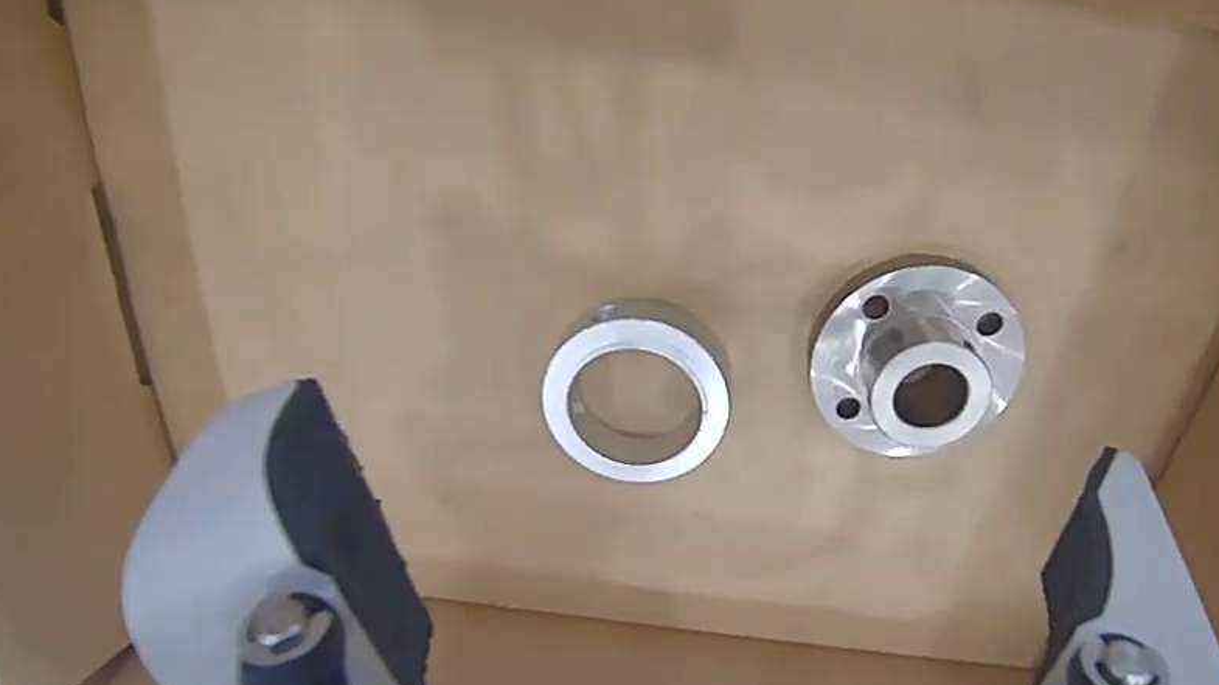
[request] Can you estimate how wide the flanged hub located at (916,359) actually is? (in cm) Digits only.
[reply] 5.6
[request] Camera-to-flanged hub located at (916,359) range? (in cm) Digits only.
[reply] 17.7
